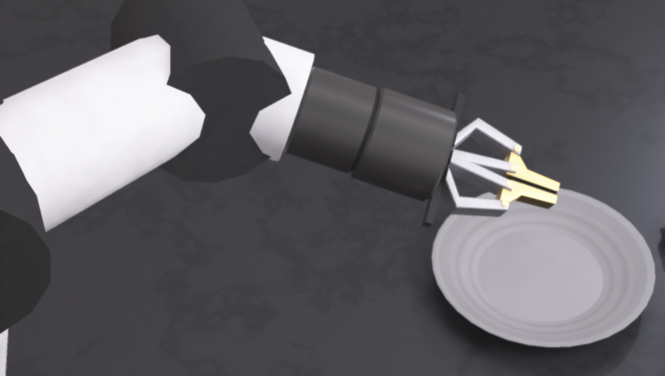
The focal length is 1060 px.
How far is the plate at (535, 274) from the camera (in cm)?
104.5
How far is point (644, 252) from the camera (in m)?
1.011
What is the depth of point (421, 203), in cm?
110.5
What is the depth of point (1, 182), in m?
0.537
